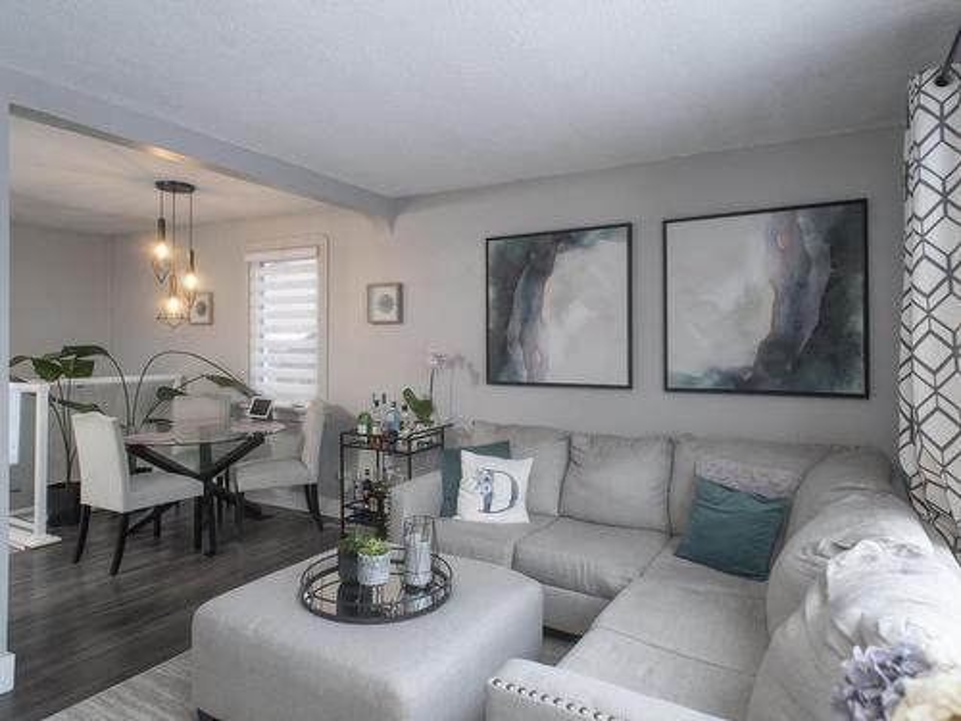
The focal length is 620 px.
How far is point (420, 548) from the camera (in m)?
2.238
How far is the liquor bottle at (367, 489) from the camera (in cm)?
423.6
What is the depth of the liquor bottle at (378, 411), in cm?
444.9
